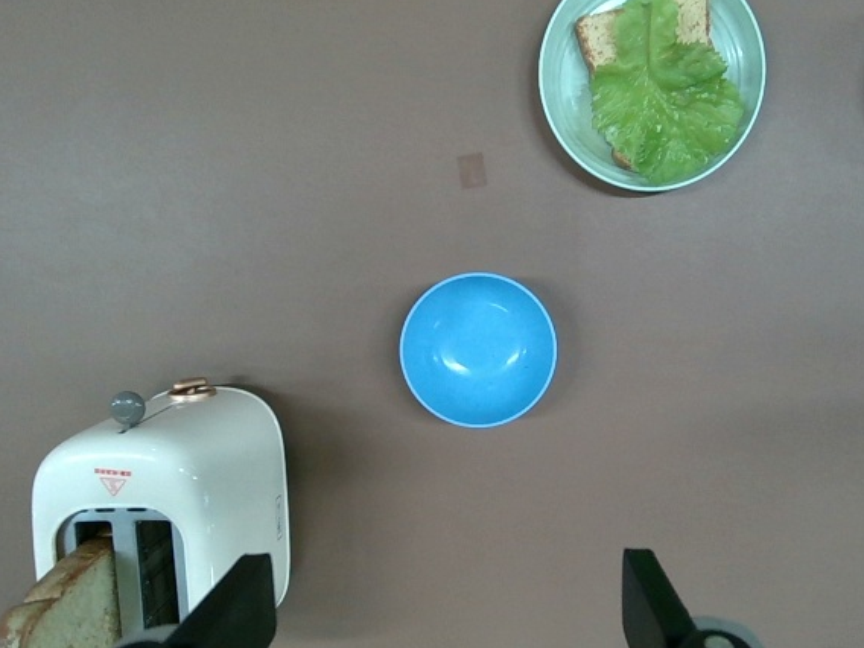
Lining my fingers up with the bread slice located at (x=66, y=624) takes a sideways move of 265 mm left.
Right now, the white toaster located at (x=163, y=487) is 329 mm from the gripper tips.
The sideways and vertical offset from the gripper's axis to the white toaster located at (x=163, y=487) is 217 mm left and 62 mm down.
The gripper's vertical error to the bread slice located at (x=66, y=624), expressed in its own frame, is 142 mm down.
